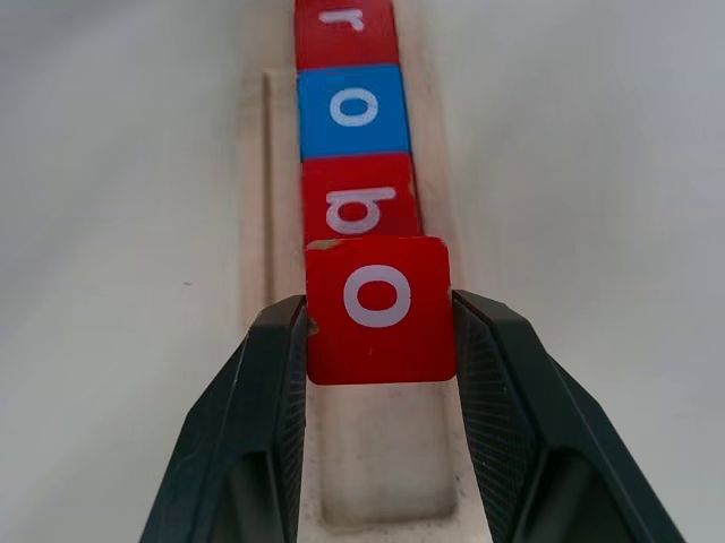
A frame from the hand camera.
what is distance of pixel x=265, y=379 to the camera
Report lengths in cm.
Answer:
6.7 centimetres
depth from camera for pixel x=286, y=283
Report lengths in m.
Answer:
0.123 metres
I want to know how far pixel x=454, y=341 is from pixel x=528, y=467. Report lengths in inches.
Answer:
1.4 inches
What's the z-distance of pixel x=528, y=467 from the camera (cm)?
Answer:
6.0 centimetres
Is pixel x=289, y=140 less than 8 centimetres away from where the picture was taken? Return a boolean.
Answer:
false
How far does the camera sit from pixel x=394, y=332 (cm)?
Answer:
9.2 centimetres
